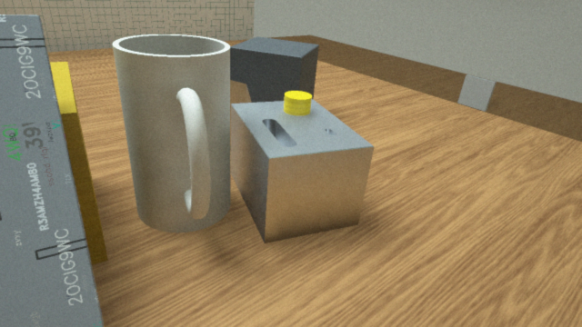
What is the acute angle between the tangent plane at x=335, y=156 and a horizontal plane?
90 degrees
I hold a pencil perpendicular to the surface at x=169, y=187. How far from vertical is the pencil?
90 degrees
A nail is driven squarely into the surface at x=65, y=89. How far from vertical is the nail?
0 degrees
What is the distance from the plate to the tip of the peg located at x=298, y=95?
13 mm
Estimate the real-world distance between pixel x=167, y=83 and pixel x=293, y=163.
82 mm
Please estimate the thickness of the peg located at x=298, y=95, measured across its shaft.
21 mm
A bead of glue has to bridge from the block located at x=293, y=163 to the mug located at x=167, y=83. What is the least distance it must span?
10 mm
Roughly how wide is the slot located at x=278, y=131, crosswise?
10 mm
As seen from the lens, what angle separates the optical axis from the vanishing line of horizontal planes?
28 degrees
